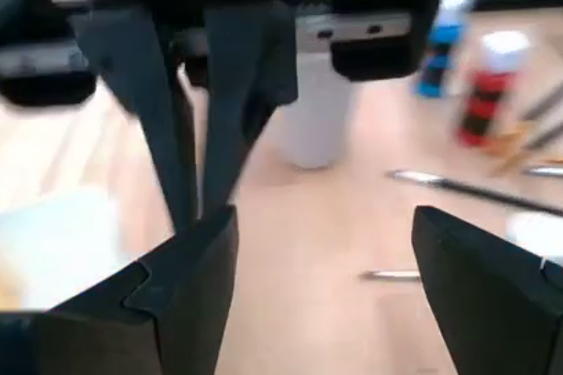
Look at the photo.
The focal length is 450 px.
- To grab the white cup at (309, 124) from the side while staying clear of the white cap at (507, 44), approach from its right or left side, camera's view?
- left
- If the white cap at (507, 44) is handed over to where the white cup sits, which way does it travel in the image, left or right?
- left
